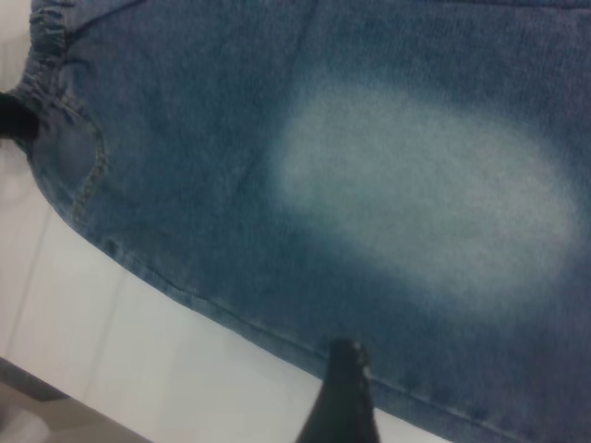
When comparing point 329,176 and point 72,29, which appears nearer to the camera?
point 329,176

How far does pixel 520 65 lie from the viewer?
0.912 ft

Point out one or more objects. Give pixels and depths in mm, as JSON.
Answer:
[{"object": "pants", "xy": [415, 185], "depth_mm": 299}]

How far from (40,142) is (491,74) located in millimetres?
350

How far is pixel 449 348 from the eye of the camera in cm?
28.4

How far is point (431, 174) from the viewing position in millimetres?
295

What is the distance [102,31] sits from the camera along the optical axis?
432 mm

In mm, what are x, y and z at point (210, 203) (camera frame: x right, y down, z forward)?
(-53, -15, 368)

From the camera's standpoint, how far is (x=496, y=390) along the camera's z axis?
0.27 metres

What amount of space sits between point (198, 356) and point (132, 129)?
17.0 centimetres

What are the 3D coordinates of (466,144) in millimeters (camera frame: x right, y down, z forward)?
(90, -42, 287)

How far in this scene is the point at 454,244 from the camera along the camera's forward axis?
0.938ft

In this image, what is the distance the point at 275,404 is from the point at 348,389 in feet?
0.80

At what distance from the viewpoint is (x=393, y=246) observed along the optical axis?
302 millimetres

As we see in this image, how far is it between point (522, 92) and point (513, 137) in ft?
0.07

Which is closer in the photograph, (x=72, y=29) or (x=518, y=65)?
(x=518, y=65)

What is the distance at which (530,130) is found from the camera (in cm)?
27.4
